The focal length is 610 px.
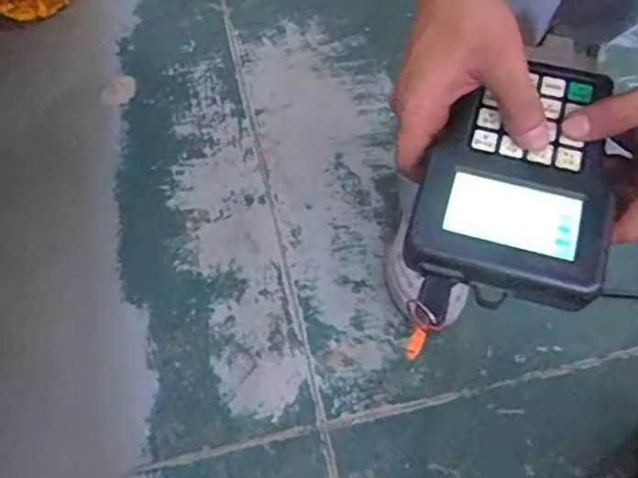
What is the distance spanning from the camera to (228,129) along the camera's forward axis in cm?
103.2

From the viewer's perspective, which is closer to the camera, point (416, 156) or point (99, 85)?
point (416, 156)

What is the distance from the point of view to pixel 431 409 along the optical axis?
83.4cm

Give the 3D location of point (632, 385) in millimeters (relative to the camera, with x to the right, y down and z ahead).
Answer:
(438, 206, 850)

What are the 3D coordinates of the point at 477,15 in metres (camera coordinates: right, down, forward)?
(0.087, -0.123, 0.333)

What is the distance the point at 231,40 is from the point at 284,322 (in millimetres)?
547

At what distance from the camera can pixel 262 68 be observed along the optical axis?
3.570ft

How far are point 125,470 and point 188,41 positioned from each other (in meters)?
0.74

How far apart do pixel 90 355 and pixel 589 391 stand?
0.70m

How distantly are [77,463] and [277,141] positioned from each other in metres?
0.57

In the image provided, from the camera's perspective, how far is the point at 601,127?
344 millimetres

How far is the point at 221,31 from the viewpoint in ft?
3.68

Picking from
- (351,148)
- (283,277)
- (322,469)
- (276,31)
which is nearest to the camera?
(322,469)

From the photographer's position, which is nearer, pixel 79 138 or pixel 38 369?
pixel 38 369

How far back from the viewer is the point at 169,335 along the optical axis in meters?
0.88

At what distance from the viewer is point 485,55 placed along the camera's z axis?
0.34 m

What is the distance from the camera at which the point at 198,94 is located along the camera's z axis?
3.480 ft

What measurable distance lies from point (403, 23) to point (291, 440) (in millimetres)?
773

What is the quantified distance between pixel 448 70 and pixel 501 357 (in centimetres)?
61.0

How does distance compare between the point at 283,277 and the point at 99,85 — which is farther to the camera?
the point at 99,85

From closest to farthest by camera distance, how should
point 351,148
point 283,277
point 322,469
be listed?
1. point 322,469
2. point 283,277
3. point 351,148

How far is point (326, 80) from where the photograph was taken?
1080mm

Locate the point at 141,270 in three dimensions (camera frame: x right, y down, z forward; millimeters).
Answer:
(-267, 48, 913)
